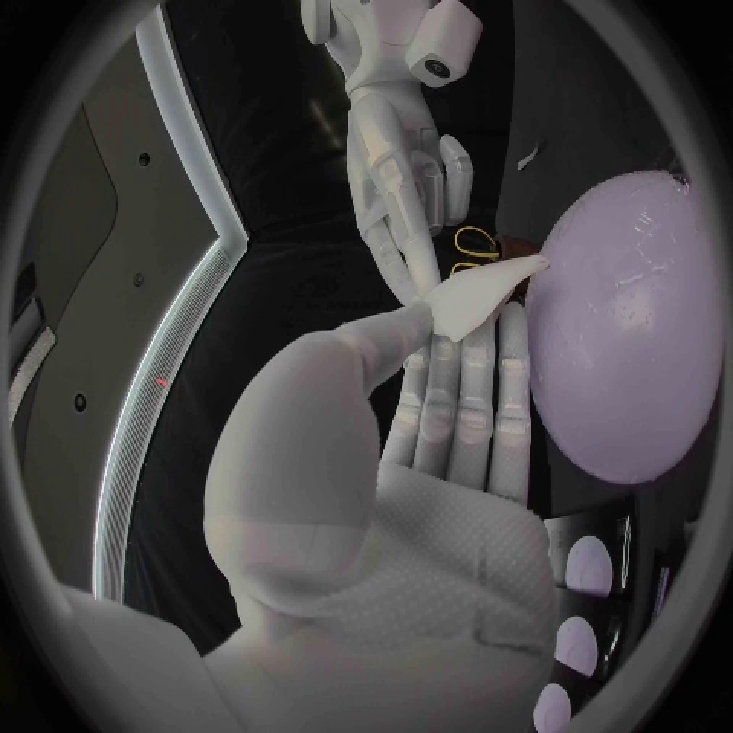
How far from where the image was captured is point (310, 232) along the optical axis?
1225 mm

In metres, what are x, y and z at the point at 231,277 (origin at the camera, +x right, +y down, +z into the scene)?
(-1.051, -0.561, 1.321)

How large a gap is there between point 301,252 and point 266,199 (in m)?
0.50

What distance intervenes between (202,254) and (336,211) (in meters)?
0.97

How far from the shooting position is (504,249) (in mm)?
259

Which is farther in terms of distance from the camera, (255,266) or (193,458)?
(255,266)

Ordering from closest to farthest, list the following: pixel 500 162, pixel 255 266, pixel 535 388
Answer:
pixel 535 388 < pixel 500 162 < pixel 255 266

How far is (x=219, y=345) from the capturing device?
1.03m

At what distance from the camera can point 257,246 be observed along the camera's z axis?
4.574 feet

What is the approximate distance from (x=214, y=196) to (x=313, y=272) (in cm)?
95.5

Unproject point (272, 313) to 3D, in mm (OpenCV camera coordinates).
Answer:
(-509, -233, 1012)

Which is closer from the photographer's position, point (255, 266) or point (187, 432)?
point (187, 432)

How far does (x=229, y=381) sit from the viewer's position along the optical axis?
903 millimetres

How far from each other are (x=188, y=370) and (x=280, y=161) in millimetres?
1201

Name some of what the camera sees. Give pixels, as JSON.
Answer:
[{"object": "mask", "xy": [481, 292]}, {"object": "balloon", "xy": [634, 329]}]

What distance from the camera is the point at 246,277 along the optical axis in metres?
1.25

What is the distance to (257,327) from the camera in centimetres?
100.1

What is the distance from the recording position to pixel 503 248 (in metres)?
0.26
